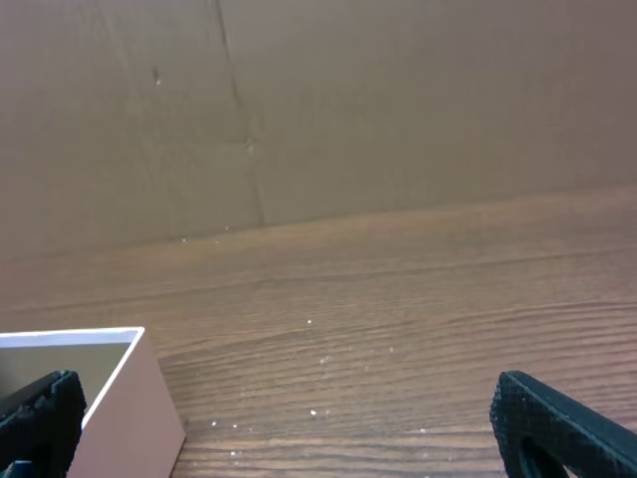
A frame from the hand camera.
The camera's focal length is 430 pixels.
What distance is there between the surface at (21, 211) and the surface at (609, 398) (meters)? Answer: approximately 0.744 meters
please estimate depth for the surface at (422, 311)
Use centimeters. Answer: approximately 41.5 centimeters
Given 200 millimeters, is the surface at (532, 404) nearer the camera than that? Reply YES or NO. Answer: YES
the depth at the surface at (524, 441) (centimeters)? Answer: approximately 8.7 centimeters
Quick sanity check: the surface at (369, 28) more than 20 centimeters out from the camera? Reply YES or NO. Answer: YES
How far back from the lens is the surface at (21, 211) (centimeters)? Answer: approximately 62.6 centimeters
